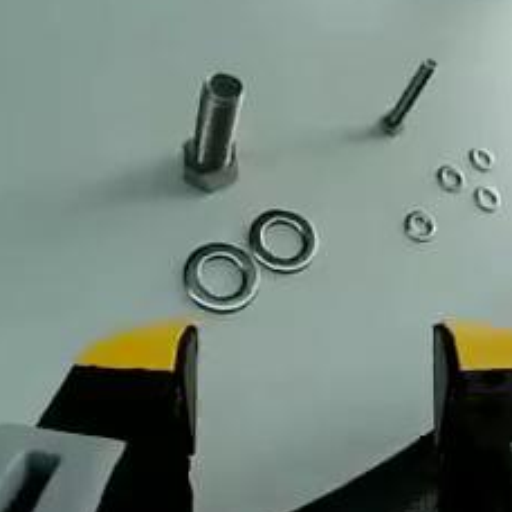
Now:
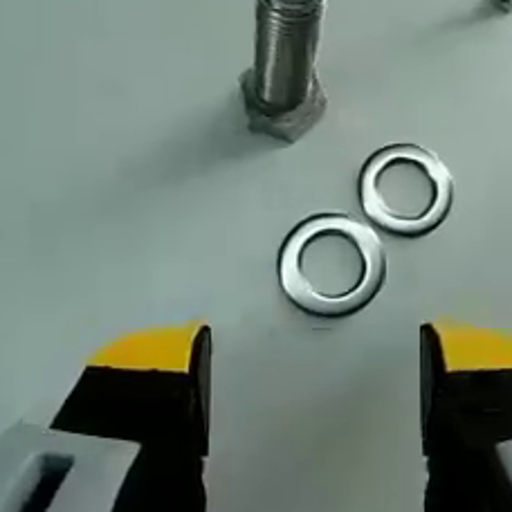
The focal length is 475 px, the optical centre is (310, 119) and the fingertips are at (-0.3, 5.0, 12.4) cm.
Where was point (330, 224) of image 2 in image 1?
[226, 252]
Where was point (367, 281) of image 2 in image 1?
[243, 295]
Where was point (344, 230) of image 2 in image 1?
[234, 258]
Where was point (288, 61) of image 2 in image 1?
[212, 136]
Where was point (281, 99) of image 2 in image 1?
[207, 163]
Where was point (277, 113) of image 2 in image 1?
[204, 171]
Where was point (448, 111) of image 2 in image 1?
[329, 194]
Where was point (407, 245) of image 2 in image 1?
[277, 278]
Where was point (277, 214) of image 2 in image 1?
[188, 239]
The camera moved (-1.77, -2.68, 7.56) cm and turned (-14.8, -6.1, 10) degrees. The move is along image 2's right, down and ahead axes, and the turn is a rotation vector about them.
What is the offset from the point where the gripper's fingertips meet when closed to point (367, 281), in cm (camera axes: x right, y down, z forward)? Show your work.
Match in image 1: (243, 295)
Lens distortion: noticeable, but triangulation still works here
Corrected for the turn = (243, 295) rotated by (14.8, 6.1, -10) degrees = (316, 169)
Parallax in y = 169 - 281 = -112 px
Pixels from centre = 169 - 119 = 50 px
Depth = (focal length * move down - pixels from centre * move ahead) / parallax = (475 * (-2.68) - 50 * 7.56) / (-112) = (-1273 - 378) / (-112) = -1651 / (-112) = 14.7 cm
Right of the camera: about 1.8 cm
Down from the camera: about 5.3 cm
From the fingertips = (right, down, depth) - fingertips = (1.8, 5.3, 14.7) - (-0.3, 5.0, 12.4) = (2.1, 0.3, 2.3) cm
Between the fingers? no
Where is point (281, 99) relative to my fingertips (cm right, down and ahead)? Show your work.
Match in image 1: (207, 163)
Lens distortion: small
Corrected for the turn = (207, 163) rotated by (14.8, 6.1, -10) degrees = (257, 53)
Parallax in y = 53 - 99 = -46 px
Pixels from centre = 53 - 119 = -66 px
Depth = (focal length * move down - pixels from centre * move ahead) / parallax = (475 * (-2.68) - (-66) * 7.56) / (-46) = (-1273 - (-498.96)) / (-46) = -774.04 / (-46) = 16.8 cm
Right of the camera = (x - centre x) * depth / focal length = (281 - 310) * 16.8 / 475 = -1.0 cm
Down from the camera = (y - centre y) * depth / focal length = (99 - 119) * 16.8 / 475 = -0.7 cm
From the fingertips = (right, down, depth) - fingertips = (-1.0, -0.7, 16.8) - (-0.3, 5.0, 12.4) = (-0.7, -5.7, 4.4) cm
Between the fingers? no
